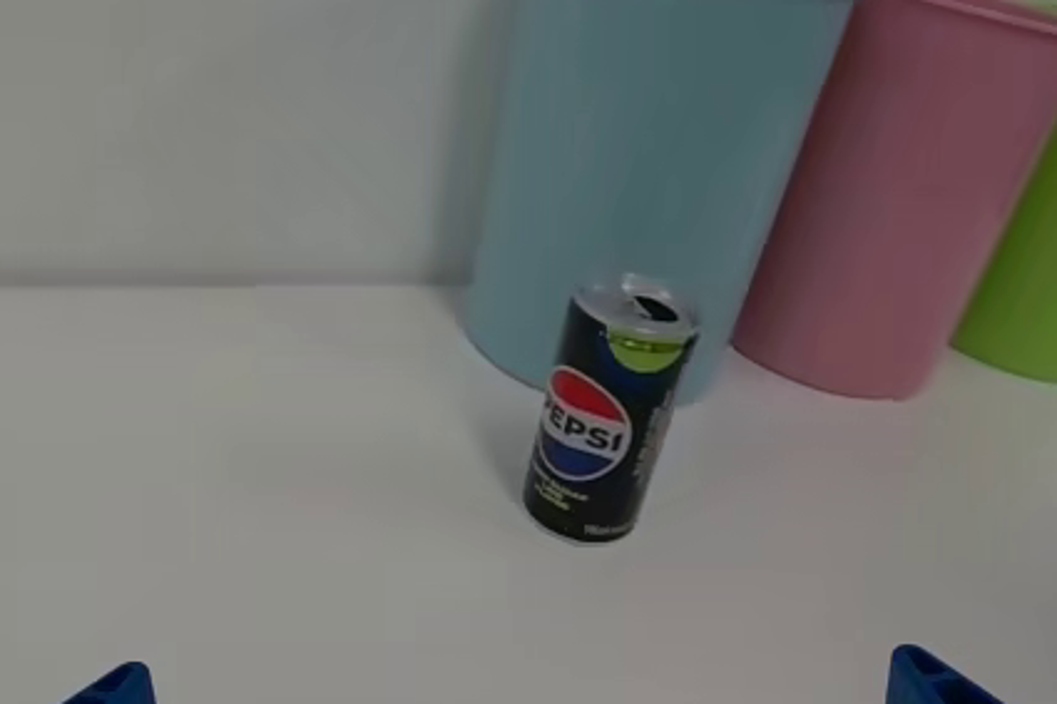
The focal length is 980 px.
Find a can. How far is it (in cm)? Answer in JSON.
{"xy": [605, 416], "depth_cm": 38.2}
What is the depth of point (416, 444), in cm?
45.7
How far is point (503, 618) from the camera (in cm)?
36.4
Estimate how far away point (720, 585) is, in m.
0.405
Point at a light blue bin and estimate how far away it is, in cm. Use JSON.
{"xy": [655, 167], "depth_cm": 45.0}
